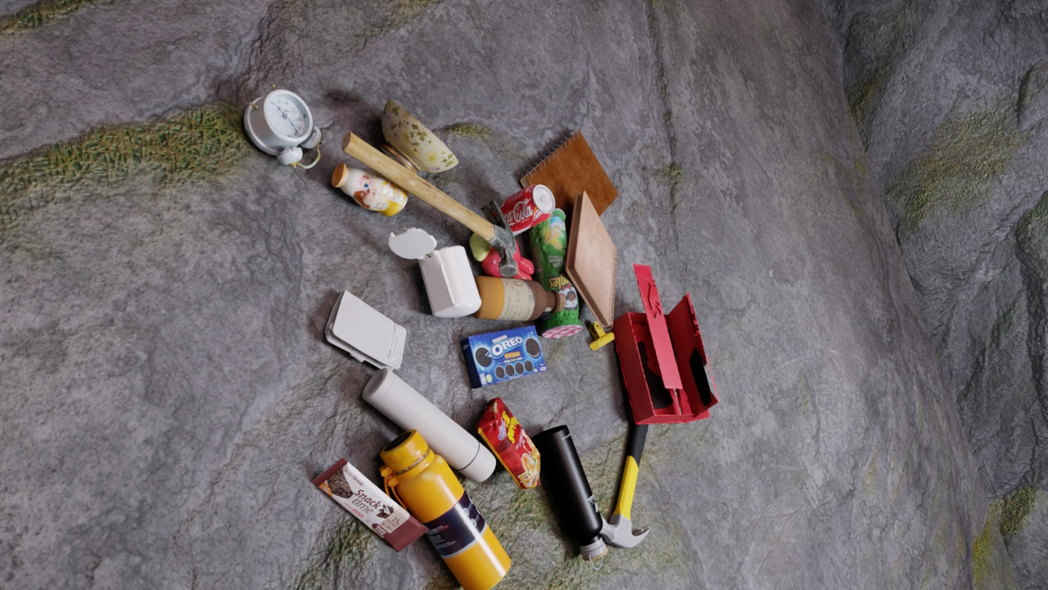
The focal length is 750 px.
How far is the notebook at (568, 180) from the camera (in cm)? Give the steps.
Edge pixels: (546, 153), (603, 213)
Actual size across the view: about 16.0 cm
Size in the image = sqrt((603 - 546)^2 + (213 - 153)^2) = 83 px
Distance = focal length * actual size / size in the image = 750 * 16.0 / 83 = 144.6 cm
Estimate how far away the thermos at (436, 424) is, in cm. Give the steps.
Edge pixels: (370, 378), (490, 476)
Actual size across the view: about 22.0 cm
Size in the image = sqrt((490 - 370)^2 + (476 - 378)^2) = 155 px
Distance = focal length * actual size / size in the image = 750 * 22.0 / 155 = 106.5 cm
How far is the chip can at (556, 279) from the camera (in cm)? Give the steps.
Edge pixels: (555, 208), (568, 336)
Actual size across the view: about 22.5 cm
Size in the image = sqrt((568 - 555)^2 + (336 - 208)^2) = 129 px
Distance = focal length * actual size / size in the image = 750 * 22.5 / 129 = 130.8 cm
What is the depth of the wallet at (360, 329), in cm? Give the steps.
Edge pixels: (331, 312), (402, 357)
Actual size across the view: about 11.8 cm
Size in the image = sqrt((402 - 331)^2 + (357 - 312)^2) = 84 px
Distance = focal length * actual size / size in the image = 750 * 11.8 / 84 = 105.4 cm
